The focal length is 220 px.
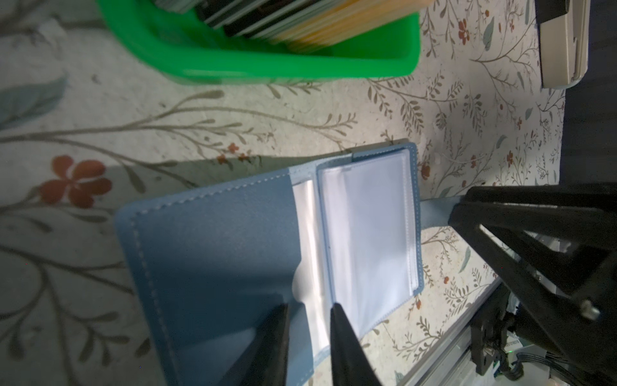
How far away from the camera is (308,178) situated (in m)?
0.102

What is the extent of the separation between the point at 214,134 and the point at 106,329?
72 millimetres

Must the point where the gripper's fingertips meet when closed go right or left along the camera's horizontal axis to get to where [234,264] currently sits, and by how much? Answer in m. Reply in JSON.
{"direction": "left", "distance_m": 0.027}

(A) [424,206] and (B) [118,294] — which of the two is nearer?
(B) [118,294]

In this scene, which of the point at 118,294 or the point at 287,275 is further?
the point at 287,275

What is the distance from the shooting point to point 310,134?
0.108 metres

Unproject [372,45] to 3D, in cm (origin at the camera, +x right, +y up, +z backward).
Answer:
(2.7, 5.7, -9.0)

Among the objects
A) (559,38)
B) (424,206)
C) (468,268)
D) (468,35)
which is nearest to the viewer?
(424,206)

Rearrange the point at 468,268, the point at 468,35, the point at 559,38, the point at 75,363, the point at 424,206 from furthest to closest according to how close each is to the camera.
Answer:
the point at 559,38 → the point at 468,268 → the point at 468,35 → the point at 424,206 → the point at 75,363

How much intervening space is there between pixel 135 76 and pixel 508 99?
334 millimetres

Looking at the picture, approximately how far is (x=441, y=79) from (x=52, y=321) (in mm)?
237

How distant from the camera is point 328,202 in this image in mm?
108

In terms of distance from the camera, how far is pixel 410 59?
8.2 cm

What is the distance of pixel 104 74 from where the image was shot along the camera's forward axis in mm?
67

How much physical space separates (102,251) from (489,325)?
343 mm

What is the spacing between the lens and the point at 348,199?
0.115m

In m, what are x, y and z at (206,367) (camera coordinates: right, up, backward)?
(-0.038, -0.060, -0.080)

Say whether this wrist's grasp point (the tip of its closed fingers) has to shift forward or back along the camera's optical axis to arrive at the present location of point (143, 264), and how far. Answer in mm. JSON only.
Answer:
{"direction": "back", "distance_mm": 27}

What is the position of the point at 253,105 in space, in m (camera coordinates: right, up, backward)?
(-0.023, 0.035, -0.092)

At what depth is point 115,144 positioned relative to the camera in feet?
0.228

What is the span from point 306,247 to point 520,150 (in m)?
0.332

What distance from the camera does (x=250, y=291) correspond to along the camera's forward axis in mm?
87

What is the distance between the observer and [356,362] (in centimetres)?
6.4

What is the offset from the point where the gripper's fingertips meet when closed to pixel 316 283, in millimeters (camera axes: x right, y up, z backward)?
(5, 8, -15)

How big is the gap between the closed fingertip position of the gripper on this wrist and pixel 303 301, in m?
0.011

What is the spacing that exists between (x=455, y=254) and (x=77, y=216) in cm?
25.6

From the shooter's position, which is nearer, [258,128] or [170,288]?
[170,288]
